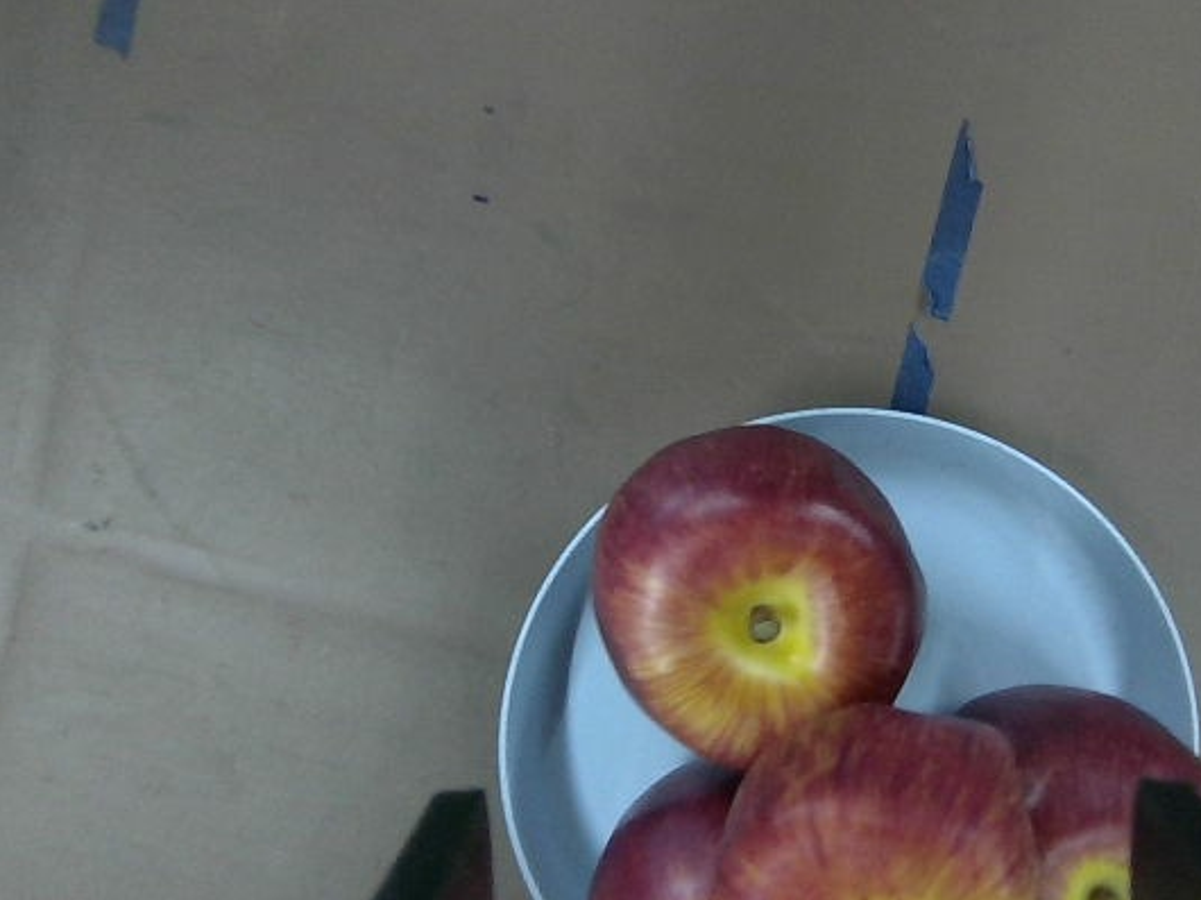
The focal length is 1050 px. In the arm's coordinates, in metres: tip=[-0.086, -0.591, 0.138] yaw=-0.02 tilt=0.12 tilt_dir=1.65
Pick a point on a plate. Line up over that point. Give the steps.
Plate: pixel (1043, 599)
Going straight down, the gripper lands at: (797, 765)
Gap right in the picture ≈ 0.073 m
Gap up in the picture ≈ 0.011 m
Picture right, in the arm's axes = (cos(yaw), sin(yaw)) = (cos(-0.02), sin(-0.02)) = (1.000, -0.020)
Picture up, in the arm's axes = (-sin(yaw), cos(yaw)) = (0.020, 1.000)
Move = gap right × picture right + gap up × picture up = 0.073 × (1.000, -0.020) + 0.011 × (0.020, 1.000) = (0.073, 0.010) m
Goal = tip + move = (-0.086, -0.591) + (0.073, 0.010) = (-0.013, -0.581) m
Length of the move = √(0.073² + 0.010²) = 0.074 m
Lined up before the move (within 0.02 m)? 0.074 ≥ 0.02, so no
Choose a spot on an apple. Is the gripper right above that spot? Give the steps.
Apple: pixel (755, 572)
Going straight down, the gripper lands at: (797, 765)
Gap right in the picture ≈ -0.007 m
Gap up in the picture ≈ 0.029 m
Picture right, in the arm's axes = (cos(yaw), sin(yaw)) = (cos(-0.02), sin(-0.02)) = (1.000, -0.020)
Picture up, in the arm's axes = (-sin(yaw), cos(yaw)) = (0.020, 1.000)
Move = gap right × picture right + gap up × picture up = -0.007 × (1.000, -0.020) + 0.029 × (0.020, 1.000) = (-0.006, 0.029) m
Goal = tip + move = (-0.086, -0.591) + (-0.006, 0.029) = (-0.092, -0.562) m
Length of the move = √((-0.006)² + 0.029²) = 0.030 m
Lined up (within 0.02 m)? 0.030 ≥ 0.02, so no
